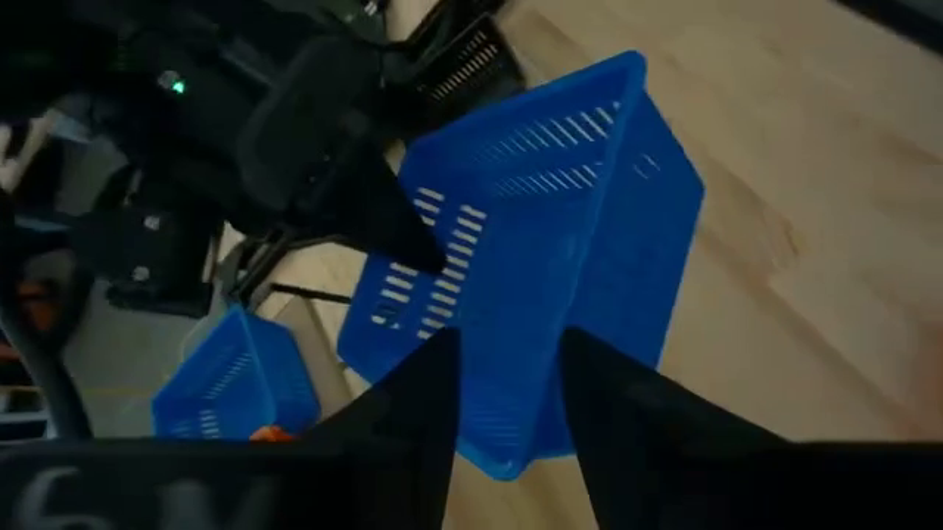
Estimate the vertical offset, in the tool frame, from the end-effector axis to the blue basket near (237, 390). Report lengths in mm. down: 211mm
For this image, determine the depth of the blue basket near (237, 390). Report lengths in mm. approximately 458mm
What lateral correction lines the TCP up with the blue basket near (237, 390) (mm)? left: 240mm
